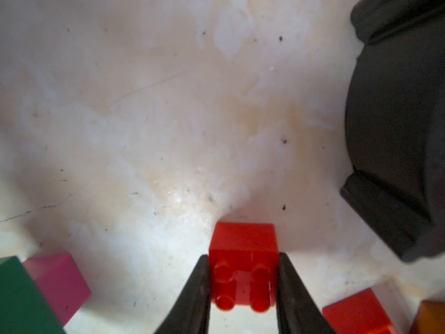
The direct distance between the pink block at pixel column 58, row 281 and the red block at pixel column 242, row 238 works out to 4.4 in.
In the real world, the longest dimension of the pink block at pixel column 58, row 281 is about 1.4 in.
